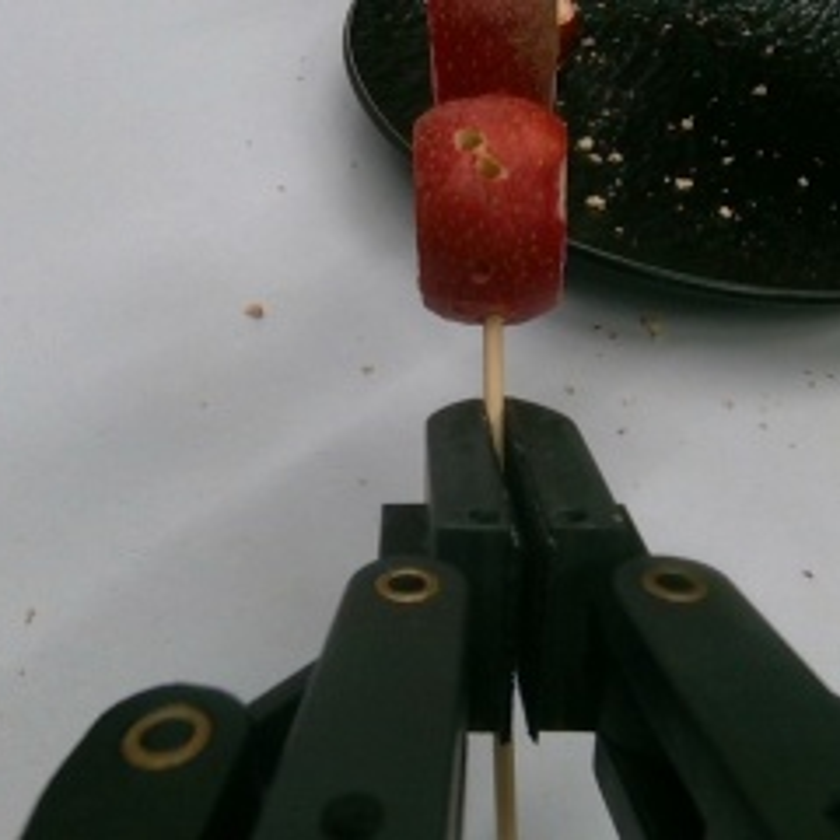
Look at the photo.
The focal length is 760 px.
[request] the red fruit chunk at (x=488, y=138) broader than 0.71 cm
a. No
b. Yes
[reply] b
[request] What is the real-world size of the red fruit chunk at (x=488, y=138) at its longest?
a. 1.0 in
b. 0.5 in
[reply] a
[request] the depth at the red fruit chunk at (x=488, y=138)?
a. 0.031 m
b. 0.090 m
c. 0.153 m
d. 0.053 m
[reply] b
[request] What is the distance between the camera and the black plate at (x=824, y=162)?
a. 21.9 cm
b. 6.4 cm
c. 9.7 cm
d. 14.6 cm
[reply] a
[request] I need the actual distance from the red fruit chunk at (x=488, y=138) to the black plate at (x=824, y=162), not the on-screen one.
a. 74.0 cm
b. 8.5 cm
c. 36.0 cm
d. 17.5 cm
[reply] d
